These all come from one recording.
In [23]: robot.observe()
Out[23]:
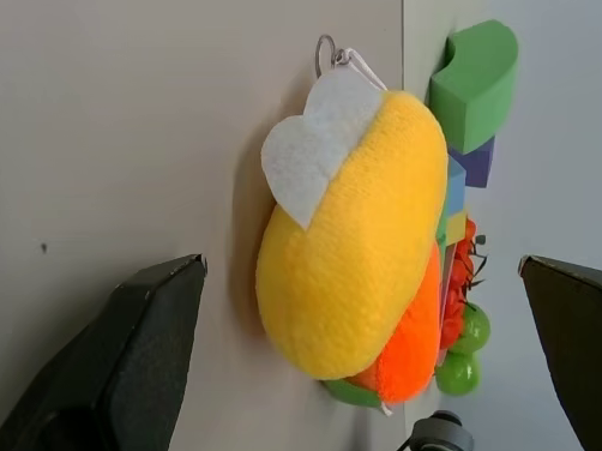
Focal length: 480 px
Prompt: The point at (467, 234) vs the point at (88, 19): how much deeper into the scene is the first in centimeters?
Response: Approx. 44.4cm.

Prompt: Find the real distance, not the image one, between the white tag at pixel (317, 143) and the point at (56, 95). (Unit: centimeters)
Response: Approx. 6.4cm.

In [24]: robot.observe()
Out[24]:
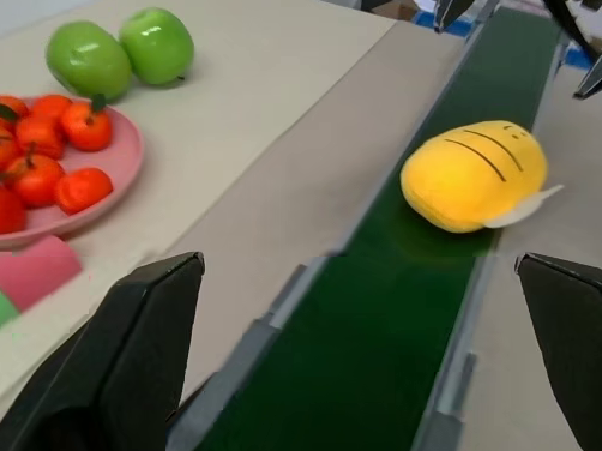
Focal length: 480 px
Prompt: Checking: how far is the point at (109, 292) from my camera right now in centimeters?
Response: Approx. 7.6cm.

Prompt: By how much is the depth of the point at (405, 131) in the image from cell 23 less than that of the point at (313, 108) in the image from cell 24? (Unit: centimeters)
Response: 37.4cm.

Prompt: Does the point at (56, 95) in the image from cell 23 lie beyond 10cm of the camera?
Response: No.

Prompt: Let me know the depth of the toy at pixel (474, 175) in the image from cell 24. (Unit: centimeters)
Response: Approx. 27.8cm.

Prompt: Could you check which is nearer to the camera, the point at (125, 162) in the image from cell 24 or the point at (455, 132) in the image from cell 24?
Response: The point at (455, 132) in the image from cell 24.

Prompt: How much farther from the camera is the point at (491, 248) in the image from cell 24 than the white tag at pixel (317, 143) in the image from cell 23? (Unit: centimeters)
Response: 16.3cm.

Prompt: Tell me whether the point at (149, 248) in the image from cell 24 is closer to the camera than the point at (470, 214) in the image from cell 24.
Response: No.

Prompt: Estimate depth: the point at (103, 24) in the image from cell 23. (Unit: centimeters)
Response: Approx. 8.7cm.

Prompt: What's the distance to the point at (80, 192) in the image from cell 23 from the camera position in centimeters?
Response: Approx. 8.6cm.

